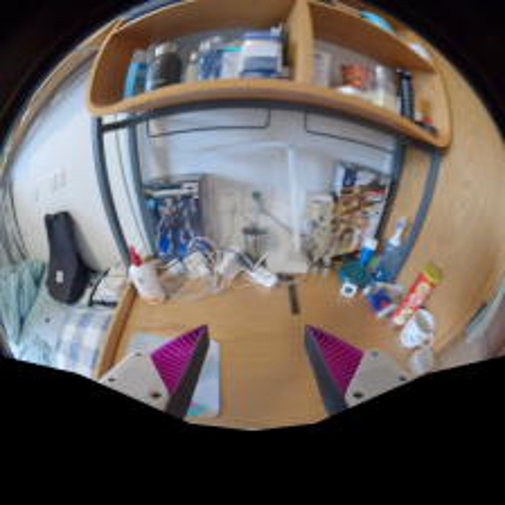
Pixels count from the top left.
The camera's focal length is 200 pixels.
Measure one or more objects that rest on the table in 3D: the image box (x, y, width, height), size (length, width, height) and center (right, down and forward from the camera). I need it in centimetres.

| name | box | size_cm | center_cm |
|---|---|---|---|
| white power strip | [246, 266, 31, 23] | [9.8, 3.3, 5.3] | [2.9, 8.3, 60.3] |

